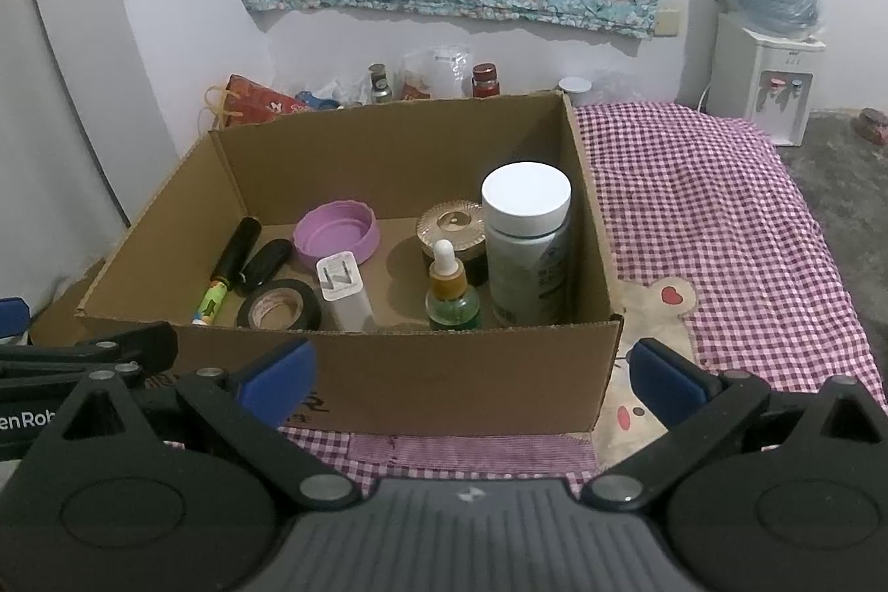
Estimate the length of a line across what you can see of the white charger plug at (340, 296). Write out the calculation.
Physical span ≈ 2.8 cm
Endpoints: (323, 302), (364, 289)
Apparent span = √((364 − 323)² + (302 − 289)²) = 43 px
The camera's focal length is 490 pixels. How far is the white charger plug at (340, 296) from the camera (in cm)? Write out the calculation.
Depth = focal length × physical span / apparent span = 490 × 2.8 / 43 = 31.9 cm
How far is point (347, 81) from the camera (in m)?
1.493
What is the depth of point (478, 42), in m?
1.412
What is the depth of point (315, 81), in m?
1.497
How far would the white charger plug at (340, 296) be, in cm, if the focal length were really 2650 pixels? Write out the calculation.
Depth = focal length × physical span / apparent span = 2650 × 2.8 / 43 = 172.6 cm
